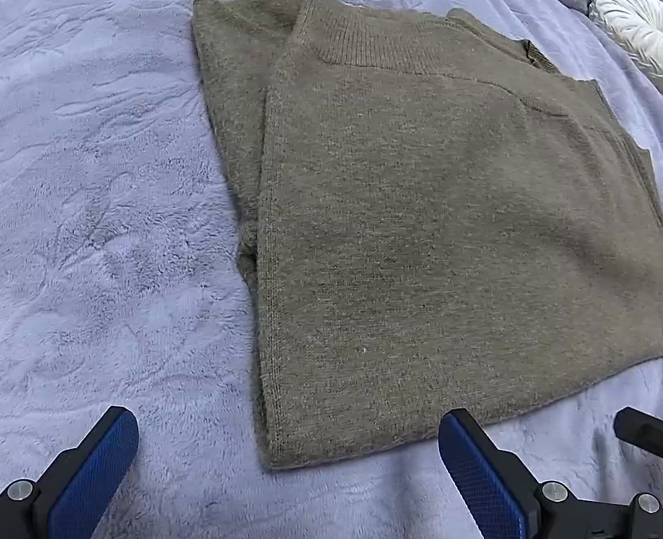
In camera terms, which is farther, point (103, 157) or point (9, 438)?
point (103, 157)

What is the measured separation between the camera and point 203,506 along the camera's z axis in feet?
0.369

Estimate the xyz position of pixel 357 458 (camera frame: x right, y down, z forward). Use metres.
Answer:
(0.012, 0.074, 0.136)

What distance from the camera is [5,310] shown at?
114 mm

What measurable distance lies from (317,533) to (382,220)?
13.4 centimetres

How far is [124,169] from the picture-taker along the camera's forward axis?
15.1cm

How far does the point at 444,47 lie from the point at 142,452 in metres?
0.306

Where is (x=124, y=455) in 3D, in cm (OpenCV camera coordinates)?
(-6.4, 5.8, 9.6)

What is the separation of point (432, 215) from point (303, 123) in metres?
0.076

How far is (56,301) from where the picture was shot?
123mm

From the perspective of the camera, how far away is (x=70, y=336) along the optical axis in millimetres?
120

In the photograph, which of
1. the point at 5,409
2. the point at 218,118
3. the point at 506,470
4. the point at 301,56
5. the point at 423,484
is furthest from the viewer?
the point at 301,56

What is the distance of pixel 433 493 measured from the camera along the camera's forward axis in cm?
14.0

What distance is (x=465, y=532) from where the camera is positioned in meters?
0.138

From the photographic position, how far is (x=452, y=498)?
0.142 metres

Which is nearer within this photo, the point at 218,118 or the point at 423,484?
the point at 423,484

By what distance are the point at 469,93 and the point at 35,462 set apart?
0.314 m

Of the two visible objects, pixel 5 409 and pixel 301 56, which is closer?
pixel 5 409

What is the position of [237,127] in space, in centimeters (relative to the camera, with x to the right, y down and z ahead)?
(-4.2, -6.8, 16.7)

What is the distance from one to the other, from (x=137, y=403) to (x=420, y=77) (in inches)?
9.36

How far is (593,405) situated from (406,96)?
22.0cm

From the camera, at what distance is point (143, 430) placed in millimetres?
117

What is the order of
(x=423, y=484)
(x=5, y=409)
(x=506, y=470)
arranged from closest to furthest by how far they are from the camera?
(x=506, y=470) → (x=5, y=409) → (x=423, y=484)
